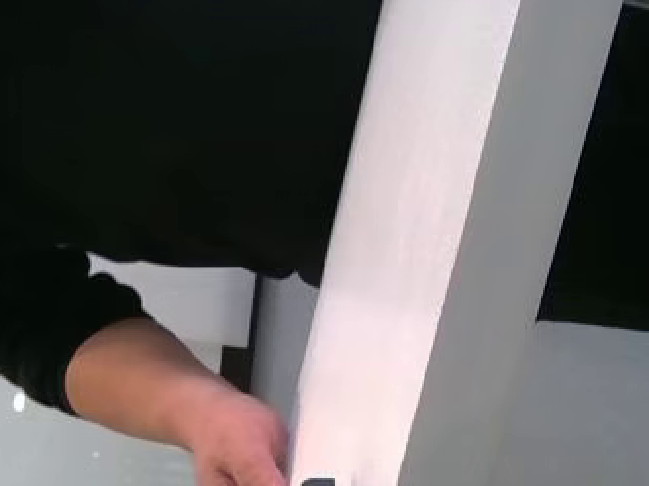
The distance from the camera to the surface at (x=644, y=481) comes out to 1.40 meters.
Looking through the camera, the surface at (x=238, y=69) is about 0.49 meters away.
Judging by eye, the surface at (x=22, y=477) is 1.34 meters from the camera.
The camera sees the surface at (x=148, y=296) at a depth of 1.29 meters.
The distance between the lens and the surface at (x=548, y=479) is 1.37 meters.
